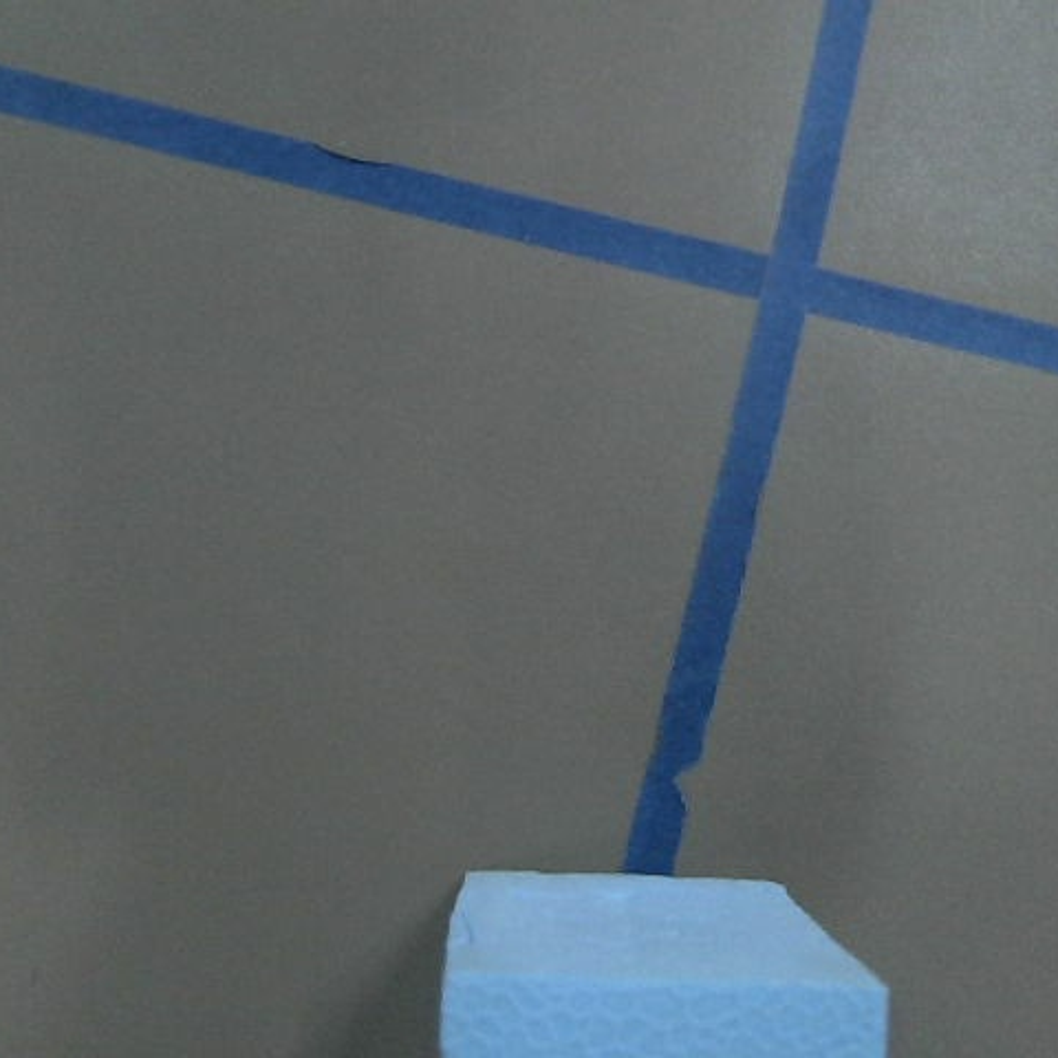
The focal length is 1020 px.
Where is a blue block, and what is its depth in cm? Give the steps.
Location: (567, 964)
Edge pixels: (446, 965), (862, 965)
Size in the image = 862 − 446 = 416 px
True size ≈ 6.0 cm
Distance = focal length × true size / size in the image = 1020 × 6.0 / 416 = 14.7 cm
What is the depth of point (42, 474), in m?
0.204
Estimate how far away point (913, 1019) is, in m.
0.197
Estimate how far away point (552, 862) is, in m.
0.199
